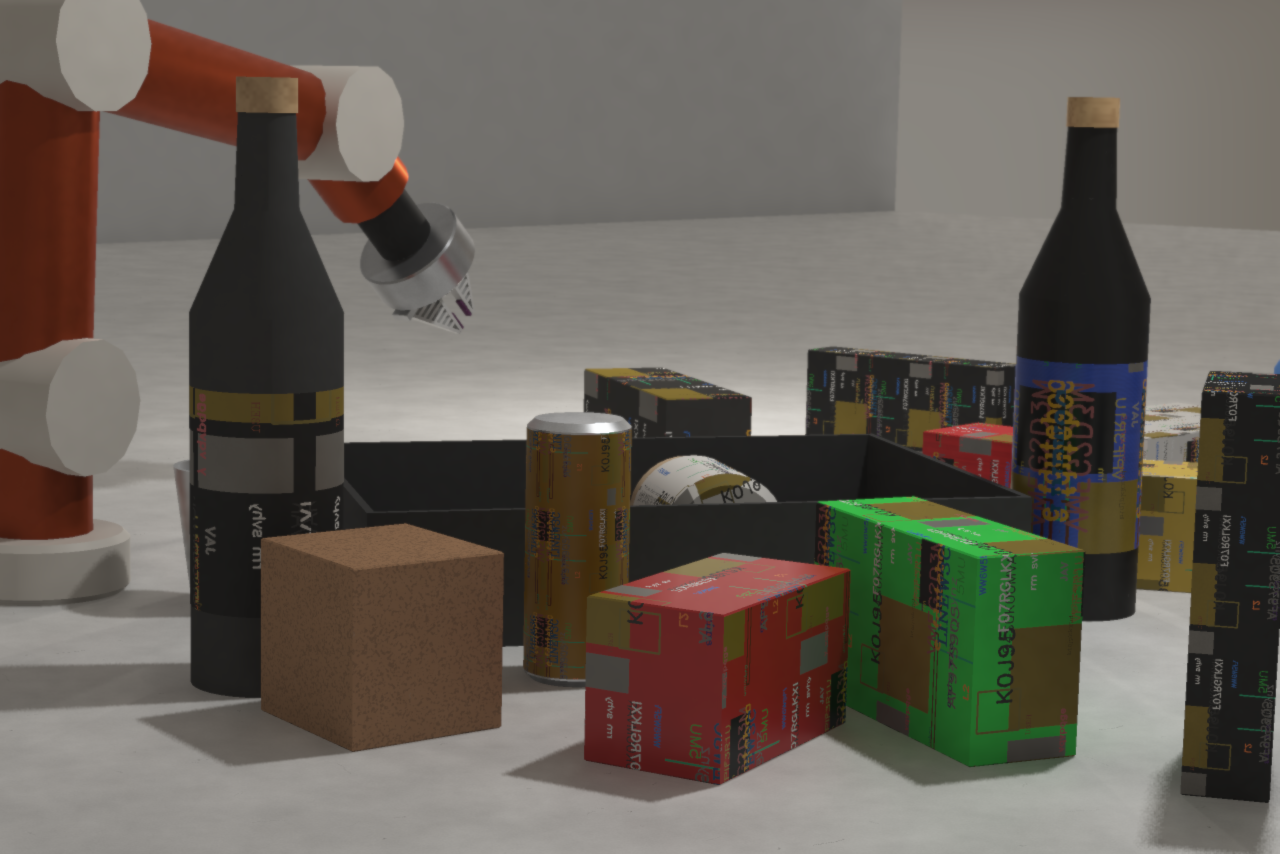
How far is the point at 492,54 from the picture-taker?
5401 mm

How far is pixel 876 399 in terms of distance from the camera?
198.6cm

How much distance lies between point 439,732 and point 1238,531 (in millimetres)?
370

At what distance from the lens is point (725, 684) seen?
1.028 meters

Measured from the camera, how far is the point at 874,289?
12.640 feet

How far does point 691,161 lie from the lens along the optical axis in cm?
601.8

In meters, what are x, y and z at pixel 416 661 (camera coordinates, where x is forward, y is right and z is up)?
(1.087, -0.102, -0.107)

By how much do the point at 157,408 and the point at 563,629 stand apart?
111.6 centimetres

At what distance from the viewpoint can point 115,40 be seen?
4.474ft

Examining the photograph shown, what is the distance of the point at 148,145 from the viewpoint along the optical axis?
465.6 centimetres

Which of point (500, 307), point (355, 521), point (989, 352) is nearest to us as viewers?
point (355, 521)

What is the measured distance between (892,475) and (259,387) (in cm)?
54.0

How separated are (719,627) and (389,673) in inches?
6.29

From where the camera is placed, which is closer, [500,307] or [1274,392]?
[1274,392]

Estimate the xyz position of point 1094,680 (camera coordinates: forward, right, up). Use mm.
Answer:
(1238, 236, -132)

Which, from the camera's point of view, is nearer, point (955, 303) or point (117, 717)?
point (117, 717)

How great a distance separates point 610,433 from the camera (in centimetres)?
118.4
